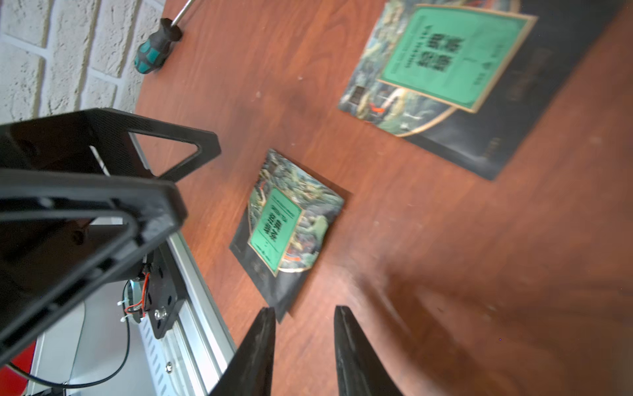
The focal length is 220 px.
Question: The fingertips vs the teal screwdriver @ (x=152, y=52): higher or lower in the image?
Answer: lower

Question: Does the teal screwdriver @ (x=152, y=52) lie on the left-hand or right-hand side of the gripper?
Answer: left

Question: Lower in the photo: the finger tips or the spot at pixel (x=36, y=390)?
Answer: the spot at pixel (x=36, y=390)

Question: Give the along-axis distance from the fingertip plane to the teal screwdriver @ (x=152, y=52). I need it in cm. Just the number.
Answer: 29.2

